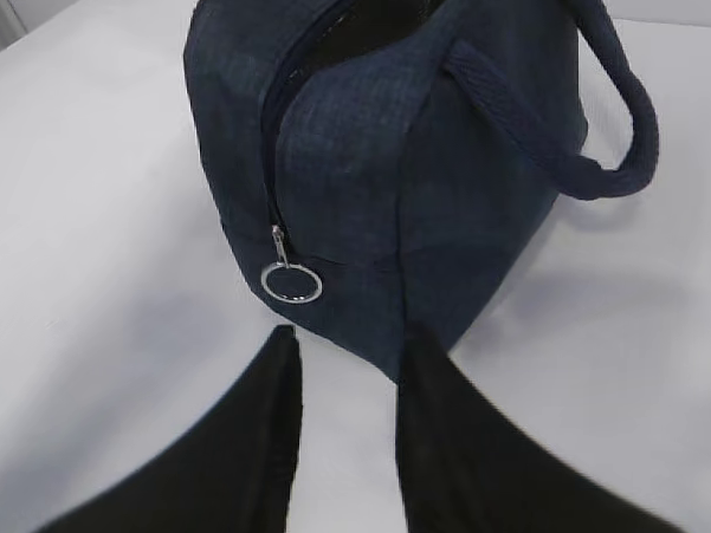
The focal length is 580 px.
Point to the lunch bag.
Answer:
(443, 145)

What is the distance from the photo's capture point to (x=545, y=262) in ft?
1.183

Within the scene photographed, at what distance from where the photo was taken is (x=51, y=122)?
1.820 feet

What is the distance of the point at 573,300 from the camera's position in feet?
1.117

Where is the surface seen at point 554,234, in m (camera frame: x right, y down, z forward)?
(0.127, -0.021, 0.374)

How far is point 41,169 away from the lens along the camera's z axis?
0.507 m

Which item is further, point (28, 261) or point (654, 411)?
point (28, 261)

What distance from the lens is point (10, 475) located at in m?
0.328

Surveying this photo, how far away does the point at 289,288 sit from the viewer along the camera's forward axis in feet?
0.898

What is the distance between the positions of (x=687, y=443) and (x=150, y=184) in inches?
15.83

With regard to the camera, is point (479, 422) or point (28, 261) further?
point (28, 261)

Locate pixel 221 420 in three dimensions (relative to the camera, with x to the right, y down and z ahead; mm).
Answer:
(-19, 22, 85)

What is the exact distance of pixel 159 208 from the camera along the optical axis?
0.448 m

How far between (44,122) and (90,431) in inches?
13.94

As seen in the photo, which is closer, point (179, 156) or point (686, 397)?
point (686, 397)

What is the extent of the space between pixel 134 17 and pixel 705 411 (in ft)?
2.243

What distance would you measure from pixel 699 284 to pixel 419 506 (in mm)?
298

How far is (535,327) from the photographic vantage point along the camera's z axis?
1.094 ft
